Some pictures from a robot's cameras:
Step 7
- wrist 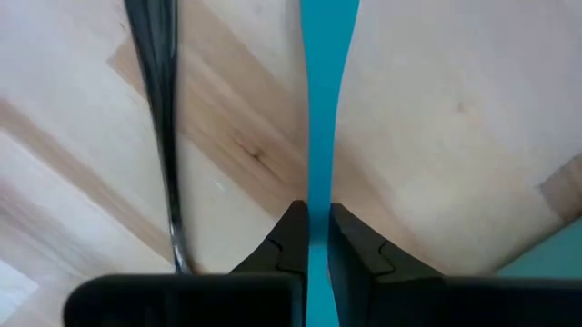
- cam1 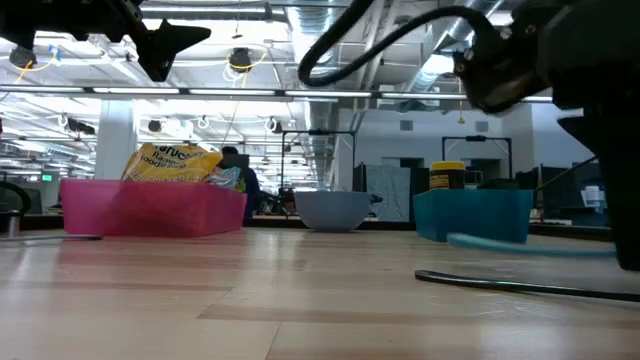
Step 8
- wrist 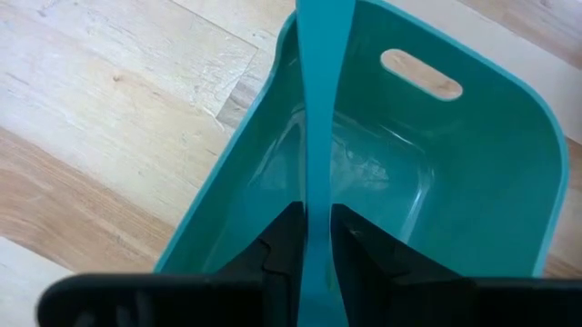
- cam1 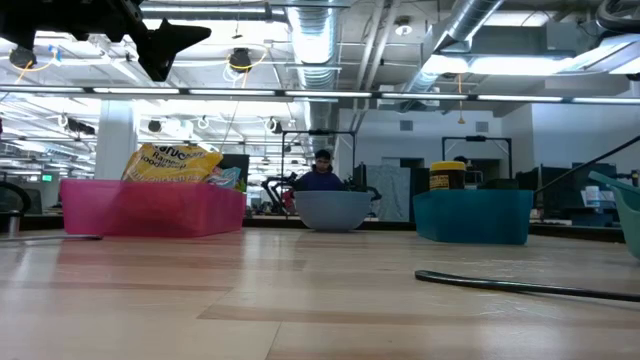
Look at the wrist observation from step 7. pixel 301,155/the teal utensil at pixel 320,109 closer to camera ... The teal utensil at pixel 320,109
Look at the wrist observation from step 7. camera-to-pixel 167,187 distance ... 0.112 m
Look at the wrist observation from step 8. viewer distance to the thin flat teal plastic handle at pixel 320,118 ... 0.095 m
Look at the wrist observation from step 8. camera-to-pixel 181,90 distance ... 0.146 m
